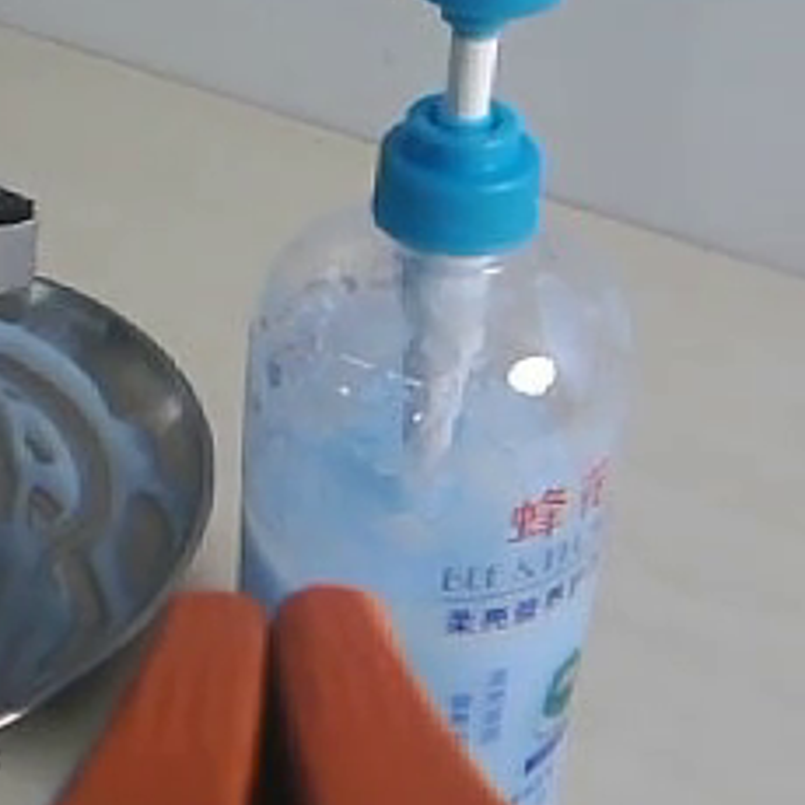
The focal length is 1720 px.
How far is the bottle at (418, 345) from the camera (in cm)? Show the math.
Real size ~ 8.5 cm
Endpoints: (254, 319), (624, 378)
Apparent size = sqrt((624 - 254)**2 + (378 - 319)**2) = 375 px
Distance from the camera = focal length * real size / apparent size = 1720 * 8.5 / 375 = 39.0 cm
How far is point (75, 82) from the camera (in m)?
0.860
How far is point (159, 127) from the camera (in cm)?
82.2
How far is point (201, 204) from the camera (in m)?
0.766
